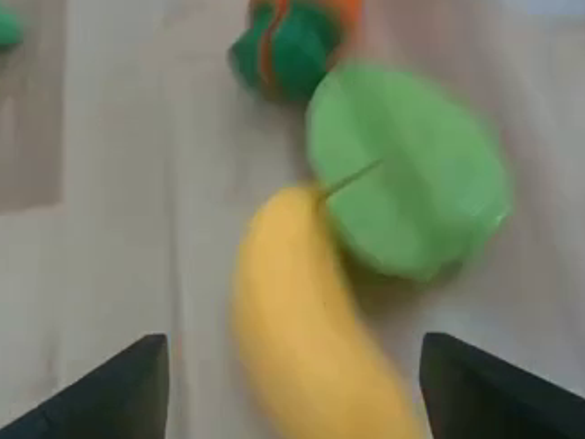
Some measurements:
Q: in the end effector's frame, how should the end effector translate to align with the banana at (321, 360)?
Translate 1.0 cm right and 2.5 cm down.
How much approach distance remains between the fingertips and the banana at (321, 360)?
Estimated 3.9 cm.
